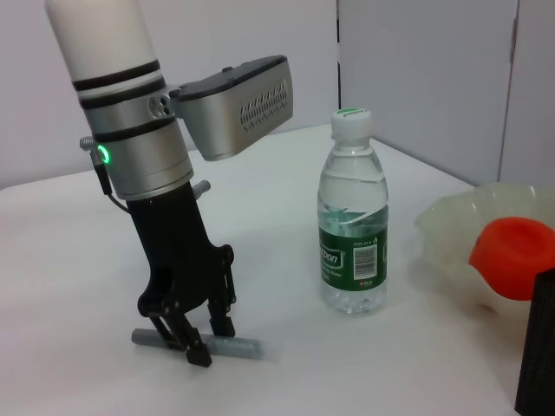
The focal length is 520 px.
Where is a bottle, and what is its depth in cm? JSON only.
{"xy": [353, 186], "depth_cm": 41.9}
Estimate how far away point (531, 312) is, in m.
0.326
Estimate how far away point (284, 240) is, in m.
0.604
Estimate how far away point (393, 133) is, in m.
0.858
